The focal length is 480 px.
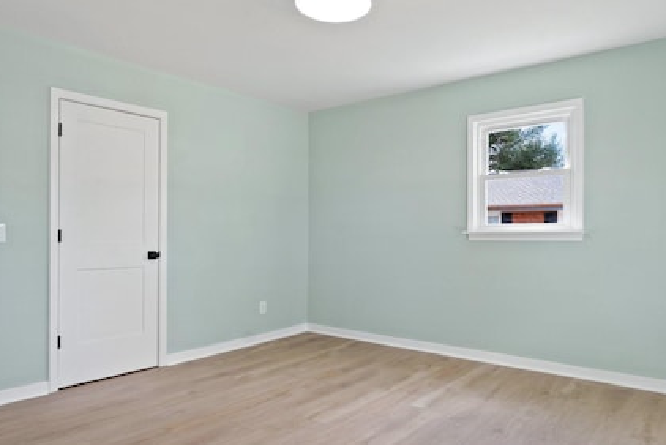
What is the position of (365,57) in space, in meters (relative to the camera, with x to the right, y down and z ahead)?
(0.26, -1.29, 3.77)

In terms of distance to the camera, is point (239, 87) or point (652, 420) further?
point (239, 87)

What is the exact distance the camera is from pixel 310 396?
10.8ft

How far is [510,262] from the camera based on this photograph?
4025 mm

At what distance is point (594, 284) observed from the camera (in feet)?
11.8

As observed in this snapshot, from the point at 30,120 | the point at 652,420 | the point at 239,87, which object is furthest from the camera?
the point at 239,87

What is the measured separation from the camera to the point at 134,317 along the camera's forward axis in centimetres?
394

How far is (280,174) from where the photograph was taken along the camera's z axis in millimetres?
5231

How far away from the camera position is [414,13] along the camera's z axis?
3003mm

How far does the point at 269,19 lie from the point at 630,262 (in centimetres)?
306

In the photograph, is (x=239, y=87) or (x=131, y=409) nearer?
(x=131, y=409)

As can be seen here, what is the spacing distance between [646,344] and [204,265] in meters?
3.65

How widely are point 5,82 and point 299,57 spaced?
6.63ft

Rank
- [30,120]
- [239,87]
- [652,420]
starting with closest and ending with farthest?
[652,420] → [30,120] → [239,87]

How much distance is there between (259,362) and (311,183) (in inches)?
86.2

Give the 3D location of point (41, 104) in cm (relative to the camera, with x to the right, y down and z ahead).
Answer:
(-204, -82, 342)

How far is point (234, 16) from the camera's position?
121 inches

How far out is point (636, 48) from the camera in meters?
3.45

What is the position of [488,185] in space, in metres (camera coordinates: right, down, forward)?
(1.39, -0.33, 4.25)

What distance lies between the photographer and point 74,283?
3.59 meters

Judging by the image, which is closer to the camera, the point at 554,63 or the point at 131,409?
the point at 131,409

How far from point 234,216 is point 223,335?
1.15m

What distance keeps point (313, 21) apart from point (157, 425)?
2.68 m
